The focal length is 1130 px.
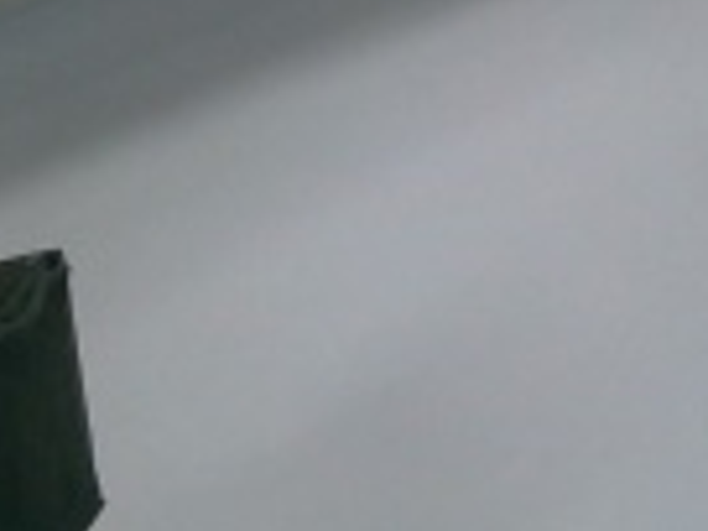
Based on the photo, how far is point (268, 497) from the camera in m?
0.203

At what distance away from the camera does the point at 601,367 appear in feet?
0.750

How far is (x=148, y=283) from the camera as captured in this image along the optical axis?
22.6 cm

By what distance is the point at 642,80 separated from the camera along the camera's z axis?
27.9 centimetres

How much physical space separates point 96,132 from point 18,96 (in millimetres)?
19

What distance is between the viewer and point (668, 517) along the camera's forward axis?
210 mm

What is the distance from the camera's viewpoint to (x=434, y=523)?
0.204 metres

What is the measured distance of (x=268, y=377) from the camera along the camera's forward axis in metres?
0.218

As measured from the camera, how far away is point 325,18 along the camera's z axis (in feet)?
0.907

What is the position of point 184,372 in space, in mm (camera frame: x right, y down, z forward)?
(-32, 21, 216)

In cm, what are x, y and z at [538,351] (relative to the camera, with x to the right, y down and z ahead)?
(3.8, 1.8, 22.9)

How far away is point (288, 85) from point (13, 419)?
0.591 ft

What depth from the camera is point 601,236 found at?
9.79 inches

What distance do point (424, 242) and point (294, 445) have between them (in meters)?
0.056

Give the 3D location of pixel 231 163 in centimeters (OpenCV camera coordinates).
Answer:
(-2.6, -2.1, 24.7)
